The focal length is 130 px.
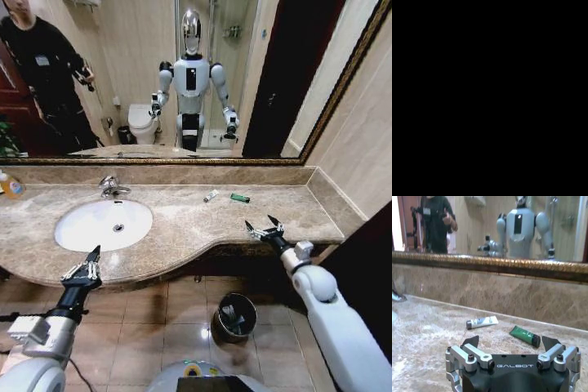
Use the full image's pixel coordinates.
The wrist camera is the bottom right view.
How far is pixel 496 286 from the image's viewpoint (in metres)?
0.526

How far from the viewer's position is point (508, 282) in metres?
0.503

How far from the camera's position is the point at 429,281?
67.9cm

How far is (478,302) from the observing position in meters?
0.568

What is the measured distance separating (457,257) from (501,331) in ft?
1.038

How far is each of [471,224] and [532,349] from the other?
96.39 inches

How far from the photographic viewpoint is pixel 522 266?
469 millimetres

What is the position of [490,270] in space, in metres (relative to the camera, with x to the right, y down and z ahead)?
(0.003, -0.070, 0.534)

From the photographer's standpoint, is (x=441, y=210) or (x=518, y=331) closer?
(x=518, y=331)

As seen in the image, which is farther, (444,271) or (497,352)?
(444,271)

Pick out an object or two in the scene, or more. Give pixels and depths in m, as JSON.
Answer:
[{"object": "green packet", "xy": [524, 335], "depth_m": 0.377}, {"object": "white tube", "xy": [481, 322], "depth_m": 0.455}]

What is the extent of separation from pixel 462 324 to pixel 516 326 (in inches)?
7.25

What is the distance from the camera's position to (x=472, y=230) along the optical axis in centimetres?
253.1

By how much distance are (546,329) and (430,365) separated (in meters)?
0.348

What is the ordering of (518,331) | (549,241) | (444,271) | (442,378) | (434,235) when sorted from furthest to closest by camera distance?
(434,235), (549,241), (444,271), (518,331), (442,378)

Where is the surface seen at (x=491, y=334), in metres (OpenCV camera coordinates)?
(0.004, 0.096, 0.412)

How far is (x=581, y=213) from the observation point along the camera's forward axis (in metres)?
1.404

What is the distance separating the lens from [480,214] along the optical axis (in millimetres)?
2647
